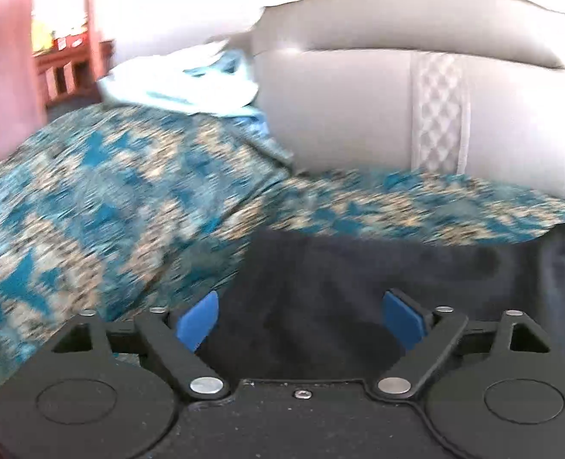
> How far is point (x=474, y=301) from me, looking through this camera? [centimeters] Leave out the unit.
22.2
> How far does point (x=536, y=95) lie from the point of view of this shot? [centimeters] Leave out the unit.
39.2
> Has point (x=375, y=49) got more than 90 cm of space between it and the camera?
no
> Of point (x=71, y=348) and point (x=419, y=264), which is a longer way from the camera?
point (x=419, y=264)
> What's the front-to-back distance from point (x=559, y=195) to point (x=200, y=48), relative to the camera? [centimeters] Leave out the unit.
26.0
